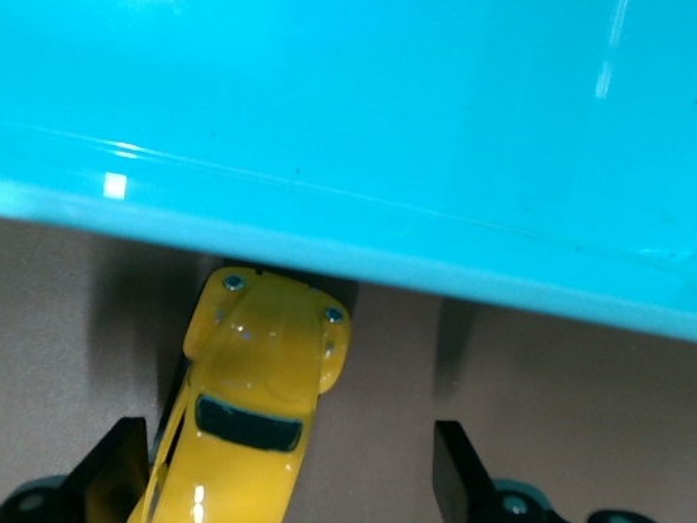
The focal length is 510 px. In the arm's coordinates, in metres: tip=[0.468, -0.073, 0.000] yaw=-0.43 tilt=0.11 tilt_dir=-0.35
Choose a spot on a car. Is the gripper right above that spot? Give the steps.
Car: pixel (249, 430)
Spot straight below the gripper: (295, 433)
Offset right in the picture ≈ -0.014 m
Offset up in the picture ≈ 0.011 m
Picture right, in the arm's axes = (cos(yaw), sin(yaw)) = (cos(-0.43), sin(-0.43)) = (0.909, -0.417)
Picture up, in the arm's axes = (-sin(yaw), cos(yaw)) = (0.417, 0.909)
Move = offset right * picture right + offset up * picture up = -0.014 * (0.909, -0.417) + 0.011 * (0.417, 0.909) = (-0.008, 0.016) m
Target = tip + move = (0.468, -0.073) + (-0.008, 0.016) = (0.460, -0.057) m
Distance to move = sqrt((-0.008)^2 + 0.016^2) = 0.018 m
Lined up (within 0.02 m)? 0.018 < 0.02, so yes
